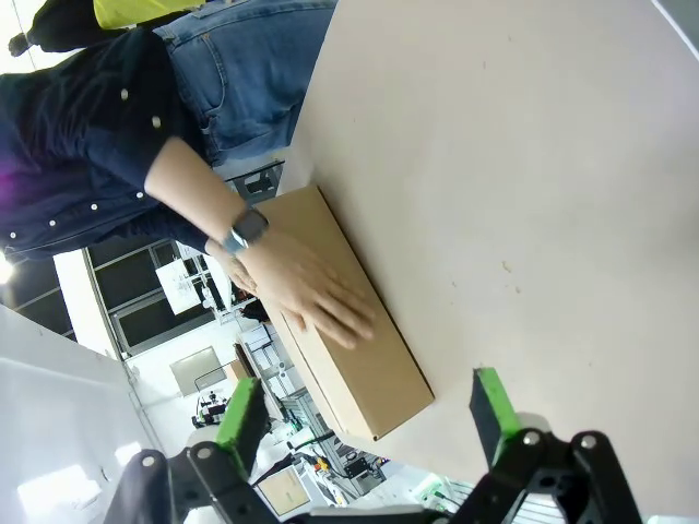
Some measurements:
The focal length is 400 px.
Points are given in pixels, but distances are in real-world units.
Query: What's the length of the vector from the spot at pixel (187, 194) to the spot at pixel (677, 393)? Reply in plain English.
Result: ~57.8 centimetres
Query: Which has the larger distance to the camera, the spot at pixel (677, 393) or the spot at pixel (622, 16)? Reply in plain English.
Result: The more distant is the spot at pixel (677, 393).
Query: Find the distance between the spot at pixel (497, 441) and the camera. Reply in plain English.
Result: Somewhere near 10.1 centimetres.
